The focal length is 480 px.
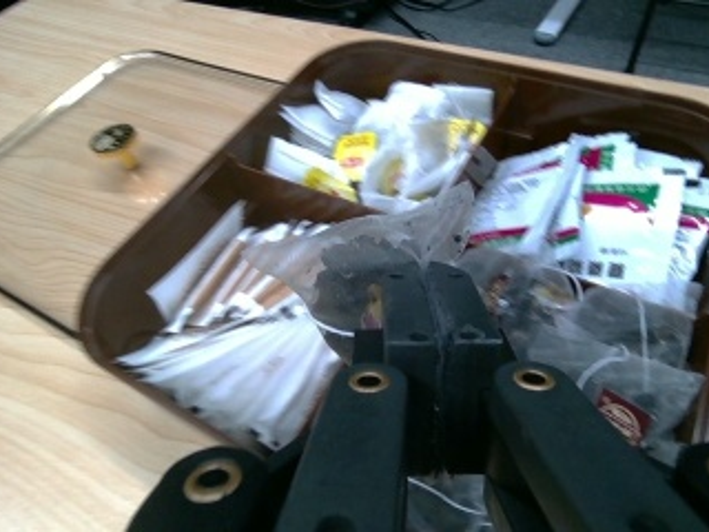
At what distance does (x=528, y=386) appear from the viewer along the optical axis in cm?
6.8

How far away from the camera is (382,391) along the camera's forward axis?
0.222 feet

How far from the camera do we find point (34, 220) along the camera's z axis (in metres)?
0.36

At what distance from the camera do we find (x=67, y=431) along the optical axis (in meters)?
0.26

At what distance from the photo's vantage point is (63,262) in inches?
12.92

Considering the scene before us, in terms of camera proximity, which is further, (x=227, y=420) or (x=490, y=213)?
(x=490, y=213)

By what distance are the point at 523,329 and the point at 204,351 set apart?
135mm

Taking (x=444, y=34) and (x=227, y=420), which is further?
(x=444, y=34)

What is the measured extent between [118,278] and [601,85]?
27.6 centimetres

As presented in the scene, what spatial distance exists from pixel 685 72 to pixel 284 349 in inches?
63.74

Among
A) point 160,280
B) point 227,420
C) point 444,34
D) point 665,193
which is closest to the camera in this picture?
point 227,420

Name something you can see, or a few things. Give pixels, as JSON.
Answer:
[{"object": "tea bag", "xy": [379, 258]}]

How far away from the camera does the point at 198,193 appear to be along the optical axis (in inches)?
10.37

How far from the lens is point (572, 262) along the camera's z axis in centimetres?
22.5

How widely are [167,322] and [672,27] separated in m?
1.83

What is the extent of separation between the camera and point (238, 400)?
0.651 feet

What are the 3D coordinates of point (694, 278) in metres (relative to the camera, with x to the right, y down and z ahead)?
(0.152, 0.006, 0.206)

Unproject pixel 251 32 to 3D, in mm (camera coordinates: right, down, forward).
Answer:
(-100, -228, 475)
